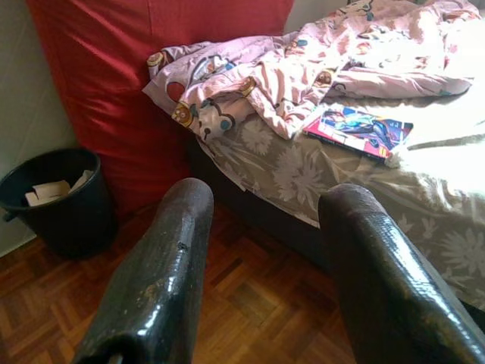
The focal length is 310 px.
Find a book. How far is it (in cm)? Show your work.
Pixel: (369, 134)
Edges: (314, 121), (401, 143)
Apparent span = sqrt((401 - 314)^2 + (143 - 121)^2) = 90 px
True span: about 20.7 cm
Depth = focal length * true span / apparent span = 310 * 20.7 / 90 = 71.3 cm
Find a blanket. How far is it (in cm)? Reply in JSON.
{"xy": [376, 48], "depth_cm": 111.4}
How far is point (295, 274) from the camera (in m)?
0.93
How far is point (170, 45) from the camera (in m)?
1.01
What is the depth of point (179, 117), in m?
0.95
